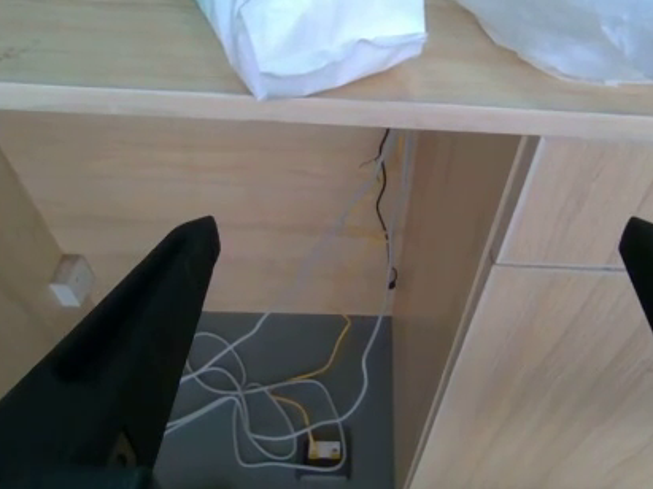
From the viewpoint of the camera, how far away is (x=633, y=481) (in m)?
0.810

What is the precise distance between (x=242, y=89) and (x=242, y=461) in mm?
998

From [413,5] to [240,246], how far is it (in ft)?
3.017

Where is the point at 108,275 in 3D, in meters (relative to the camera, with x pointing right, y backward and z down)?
(-0.489, -1.251, 0.071)

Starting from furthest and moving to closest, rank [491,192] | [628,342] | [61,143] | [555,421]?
1. [61,143]
2. [555,421]
3. [628,342]
4. [491,192]

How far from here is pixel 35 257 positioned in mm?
1104

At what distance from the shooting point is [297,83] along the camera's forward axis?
11.66 inches

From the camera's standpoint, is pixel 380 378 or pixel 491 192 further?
pixel 380 378

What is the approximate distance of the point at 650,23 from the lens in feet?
0.831

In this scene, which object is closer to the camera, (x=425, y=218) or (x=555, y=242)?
(x=555, y=242)

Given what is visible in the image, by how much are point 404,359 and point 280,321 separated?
44.0 cm

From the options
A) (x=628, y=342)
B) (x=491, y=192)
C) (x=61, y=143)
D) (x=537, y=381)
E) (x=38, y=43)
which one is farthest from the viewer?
(x=61, y=143)

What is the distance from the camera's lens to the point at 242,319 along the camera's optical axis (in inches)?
52.54

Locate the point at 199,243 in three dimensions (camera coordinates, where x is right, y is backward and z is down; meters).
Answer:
(-0.028, -0.120, 0.000)

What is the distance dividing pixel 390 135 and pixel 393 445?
0.671 meters

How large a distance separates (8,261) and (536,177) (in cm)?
99.7

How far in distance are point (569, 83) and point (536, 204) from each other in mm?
84

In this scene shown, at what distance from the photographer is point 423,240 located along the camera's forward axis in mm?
773

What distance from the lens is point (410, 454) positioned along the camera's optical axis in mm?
826

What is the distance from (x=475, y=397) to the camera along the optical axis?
0.597 m

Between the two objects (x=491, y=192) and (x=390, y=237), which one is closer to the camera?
(x=491, y=192)

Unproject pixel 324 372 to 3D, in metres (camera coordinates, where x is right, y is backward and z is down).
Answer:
(-0.001, -1.240, 0.301)

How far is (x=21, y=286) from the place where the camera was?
1.066 metres
